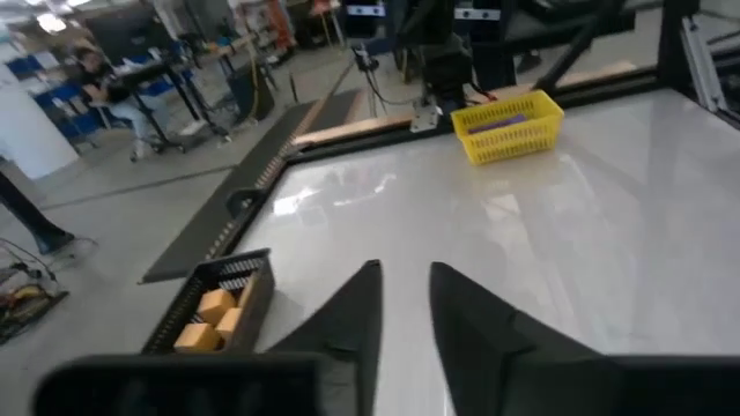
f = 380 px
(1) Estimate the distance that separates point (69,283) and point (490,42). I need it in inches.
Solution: roughly 126.3 in
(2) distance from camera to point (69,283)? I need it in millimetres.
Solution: 2598 mm or so.
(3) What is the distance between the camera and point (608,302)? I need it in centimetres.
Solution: Roughly 33.9 cm.
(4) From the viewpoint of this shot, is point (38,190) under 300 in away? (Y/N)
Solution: Y
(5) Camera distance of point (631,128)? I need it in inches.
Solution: It's 22.2 in away.
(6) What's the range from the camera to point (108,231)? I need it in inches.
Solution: 124.5 in from the camera.
